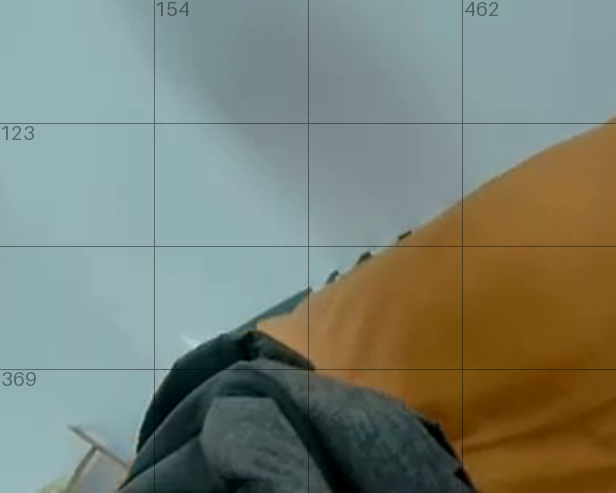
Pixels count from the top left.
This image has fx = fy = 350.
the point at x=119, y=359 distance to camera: 127.9 cm
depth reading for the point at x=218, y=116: 50.5 cm
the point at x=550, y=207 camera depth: 22.9 cm
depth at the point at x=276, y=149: 49.2 cm
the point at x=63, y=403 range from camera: 129.8 cm
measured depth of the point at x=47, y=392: 128.1 cm
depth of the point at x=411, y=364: 29.8 cm
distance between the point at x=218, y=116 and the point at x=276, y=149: 9.8 cm
